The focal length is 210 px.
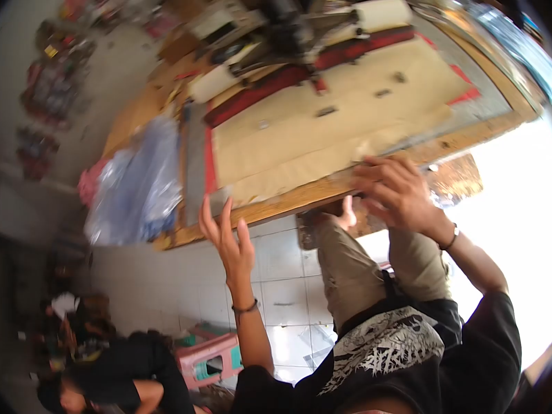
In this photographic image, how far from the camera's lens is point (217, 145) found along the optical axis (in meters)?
0.460

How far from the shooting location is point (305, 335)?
44.73 inches

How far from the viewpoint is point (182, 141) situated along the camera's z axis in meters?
0.544

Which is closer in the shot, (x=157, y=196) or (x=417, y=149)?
(x=417, y=149)

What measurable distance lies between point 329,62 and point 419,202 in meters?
0.278

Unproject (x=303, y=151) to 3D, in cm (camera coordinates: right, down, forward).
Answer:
(4.8, -9.5, 35.3)

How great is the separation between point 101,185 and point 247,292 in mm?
621

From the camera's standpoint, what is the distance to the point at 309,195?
13.36 inches

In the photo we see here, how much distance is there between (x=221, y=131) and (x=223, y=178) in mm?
127

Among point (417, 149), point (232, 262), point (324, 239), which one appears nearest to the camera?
point (417, 149)

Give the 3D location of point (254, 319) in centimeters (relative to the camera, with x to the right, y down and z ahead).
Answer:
(-4.1, 23.2, 39.0)

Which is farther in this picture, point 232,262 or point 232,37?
point 232,37

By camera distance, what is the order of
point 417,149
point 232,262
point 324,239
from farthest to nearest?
point 324,239 → point 232,262 → point 417,149

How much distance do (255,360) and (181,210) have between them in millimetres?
397

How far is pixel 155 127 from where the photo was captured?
1.533ft

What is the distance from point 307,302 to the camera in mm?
1180

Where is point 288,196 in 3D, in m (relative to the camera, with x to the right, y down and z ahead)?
(0.021, -0.017, 0.351)

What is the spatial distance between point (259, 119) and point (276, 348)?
1.370 m

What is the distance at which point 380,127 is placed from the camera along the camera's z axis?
30.2 cm

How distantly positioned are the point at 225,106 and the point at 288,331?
1.296 m

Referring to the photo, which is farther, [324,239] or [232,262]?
[324,239]

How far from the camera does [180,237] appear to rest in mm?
457

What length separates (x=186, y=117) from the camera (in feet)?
1.829
